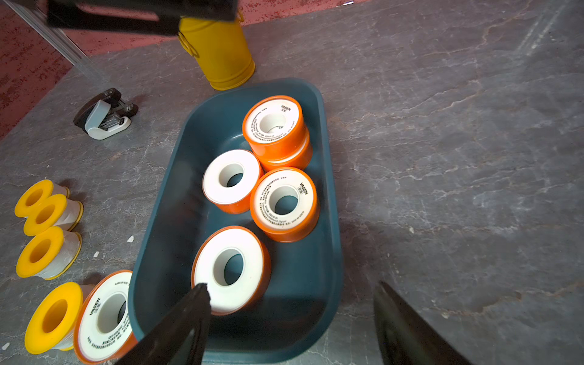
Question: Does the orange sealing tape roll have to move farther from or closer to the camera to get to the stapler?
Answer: farther

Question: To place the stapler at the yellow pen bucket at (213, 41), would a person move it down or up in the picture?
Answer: up

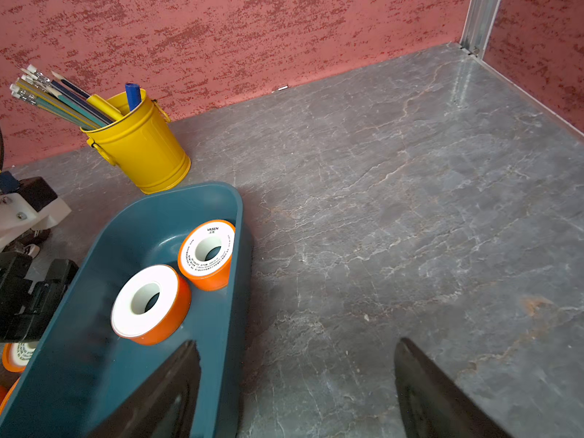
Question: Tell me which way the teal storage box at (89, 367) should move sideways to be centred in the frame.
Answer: right

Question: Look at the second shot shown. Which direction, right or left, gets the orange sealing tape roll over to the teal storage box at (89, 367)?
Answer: left

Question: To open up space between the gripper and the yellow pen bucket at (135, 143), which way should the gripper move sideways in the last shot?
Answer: right

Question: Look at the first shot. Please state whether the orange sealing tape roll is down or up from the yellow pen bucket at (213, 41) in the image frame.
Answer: down

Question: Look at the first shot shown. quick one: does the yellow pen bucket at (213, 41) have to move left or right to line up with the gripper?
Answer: right

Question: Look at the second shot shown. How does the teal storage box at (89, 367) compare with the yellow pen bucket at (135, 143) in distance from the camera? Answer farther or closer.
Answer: closer

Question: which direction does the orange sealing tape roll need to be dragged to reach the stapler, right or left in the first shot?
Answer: left

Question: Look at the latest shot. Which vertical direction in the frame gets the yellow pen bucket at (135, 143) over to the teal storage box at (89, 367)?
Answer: down

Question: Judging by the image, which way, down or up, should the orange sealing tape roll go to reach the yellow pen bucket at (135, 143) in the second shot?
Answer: up

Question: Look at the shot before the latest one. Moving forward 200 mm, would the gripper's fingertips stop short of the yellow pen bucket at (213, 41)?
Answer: Yes.

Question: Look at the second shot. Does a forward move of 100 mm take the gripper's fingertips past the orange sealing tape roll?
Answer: No.

